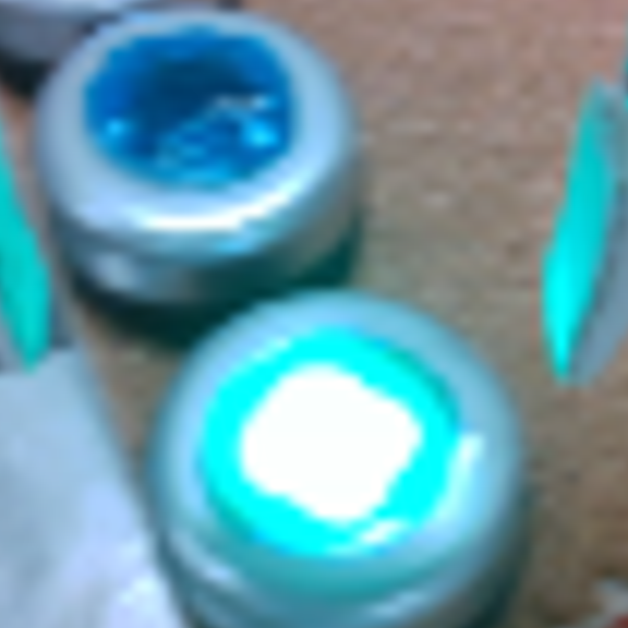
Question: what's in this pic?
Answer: A blurry close-up of two round silvery push-button-like objects with blue centres, one of them lit, on a brown surface.

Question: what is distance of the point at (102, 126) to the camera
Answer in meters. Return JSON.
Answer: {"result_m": 0.259}

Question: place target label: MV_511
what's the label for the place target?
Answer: The place target label is MV_511.

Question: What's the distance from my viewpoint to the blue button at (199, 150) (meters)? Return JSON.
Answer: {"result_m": 0.256}

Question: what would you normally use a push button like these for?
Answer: pressing to trigger or switch something

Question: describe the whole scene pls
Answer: Two round metallic pieces with coloured tops sit on a brown surface, and the nearer one glows bright cyan and white. Cyan tips, probably the gripper's, show at the left and right edges. There's a pale whitish area at the lower left.

